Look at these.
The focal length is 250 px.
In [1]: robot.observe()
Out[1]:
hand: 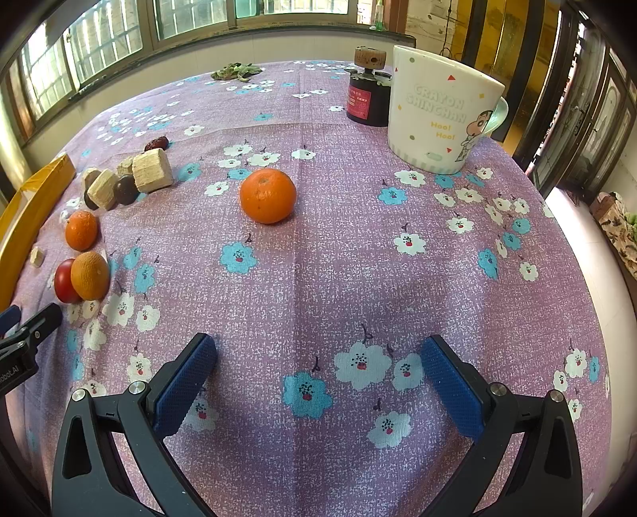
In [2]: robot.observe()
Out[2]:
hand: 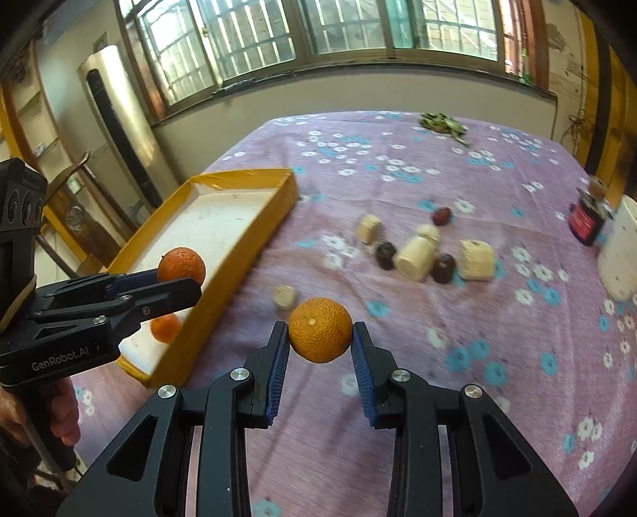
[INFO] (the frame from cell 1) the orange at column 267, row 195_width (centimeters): 3.5
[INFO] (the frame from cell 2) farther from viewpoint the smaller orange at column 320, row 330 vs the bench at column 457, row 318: bench
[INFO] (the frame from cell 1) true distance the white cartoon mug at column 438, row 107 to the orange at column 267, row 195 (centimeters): 14.0
